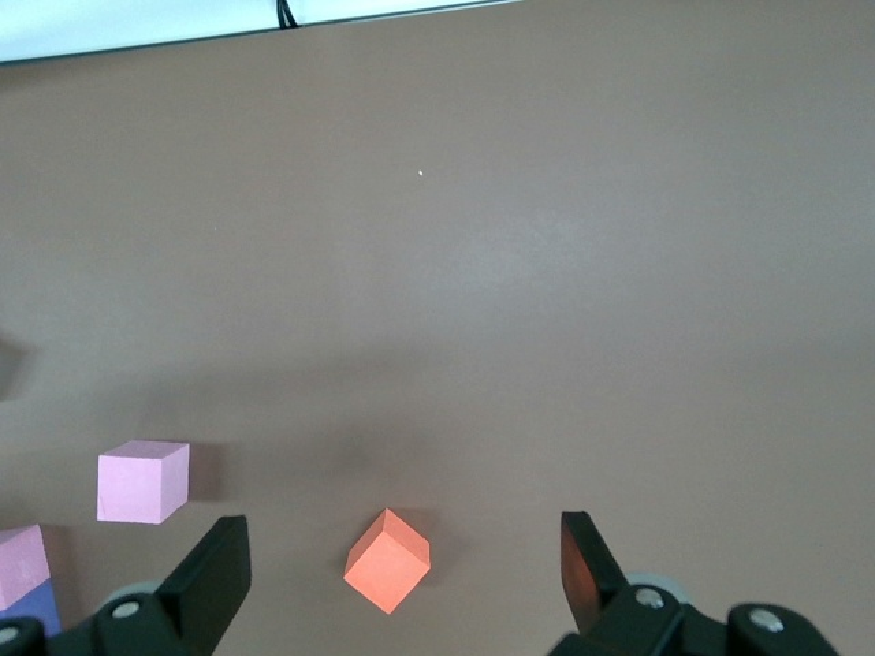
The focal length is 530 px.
**Question:** If only the gripper can be moved, which way, left or right, should it go in the camera image to line up with the small matte purple foam cube near x=141, y=474?
**Answer:** left

**Question:** After a quarter turn clockwise, is the orange block near x=390, y=561 below or above the small matte purple foam cube near x=141, y=474?
**Answer:** below

